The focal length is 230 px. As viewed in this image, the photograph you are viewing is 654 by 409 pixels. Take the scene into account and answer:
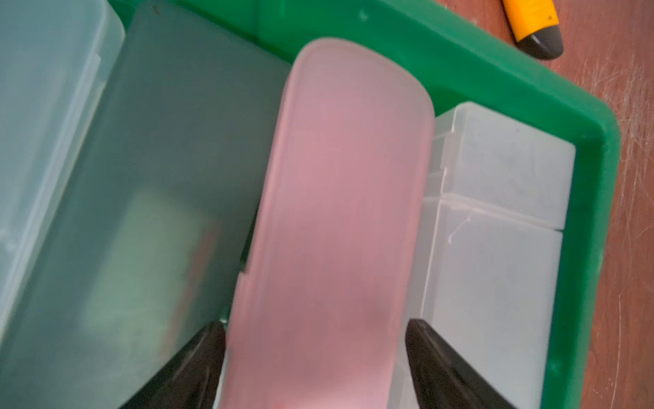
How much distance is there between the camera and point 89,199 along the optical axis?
3.39 inches

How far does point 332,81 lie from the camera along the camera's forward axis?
0.103 meters

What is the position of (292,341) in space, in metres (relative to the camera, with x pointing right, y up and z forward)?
(-0.014, -0.052, 0.095)

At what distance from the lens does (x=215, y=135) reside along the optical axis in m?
0.102

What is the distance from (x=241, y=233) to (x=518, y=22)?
24.0 centimetres

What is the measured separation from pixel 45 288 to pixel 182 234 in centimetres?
4.8

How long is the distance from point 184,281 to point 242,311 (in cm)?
3.0

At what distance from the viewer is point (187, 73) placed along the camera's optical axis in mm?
100

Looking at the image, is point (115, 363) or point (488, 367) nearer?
point (115, 363)

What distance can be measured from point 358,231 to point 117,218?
0.323 ft

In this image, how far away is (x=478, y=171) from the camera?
0.112 metres

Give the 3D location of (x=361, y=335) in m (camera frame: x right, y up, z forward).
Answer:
(0.015, -0.054, 0.104)

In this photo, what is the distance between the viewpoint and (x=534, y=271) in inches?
4.67

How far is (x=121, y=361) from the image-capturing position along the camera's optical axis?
90 mm

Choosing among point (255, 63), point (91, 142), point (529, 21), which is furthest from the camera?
point (529, 21)

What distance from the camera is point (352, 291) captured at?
103 mm

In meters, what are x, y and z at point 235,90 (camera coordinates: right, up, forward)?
(-0.042, 0.049, 0.105)

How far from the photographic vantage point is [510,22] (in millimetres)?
183

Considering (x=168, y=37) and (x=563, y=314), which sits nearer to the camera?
(x=168, y=37)

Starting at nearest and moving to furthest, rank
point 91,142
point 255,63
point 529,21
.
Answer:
1. point 91,142
2. point 255,63
3. point 529,21

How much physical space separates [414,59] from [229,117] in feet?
0.287

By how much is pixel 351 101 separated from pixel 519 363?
0.140 meters
